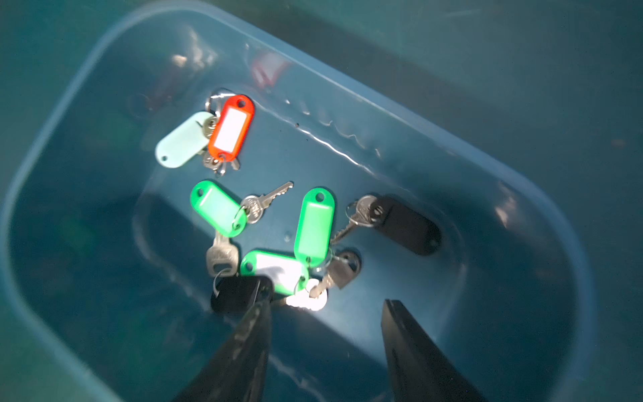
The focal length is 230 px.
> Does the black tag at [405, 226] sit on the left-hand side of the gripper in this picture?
No.
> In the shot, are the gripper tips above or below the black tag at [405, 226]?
Below.
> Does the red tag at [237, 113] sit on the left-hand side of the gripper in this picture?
Yes.
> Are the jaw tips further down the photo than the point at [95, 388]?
No.
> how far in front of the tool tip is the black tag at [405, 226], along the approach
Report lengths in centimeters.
About 6.0 centimeters.
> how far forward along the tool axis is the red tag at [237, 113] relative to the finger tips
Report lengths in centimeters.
About 10.3 centimeters.
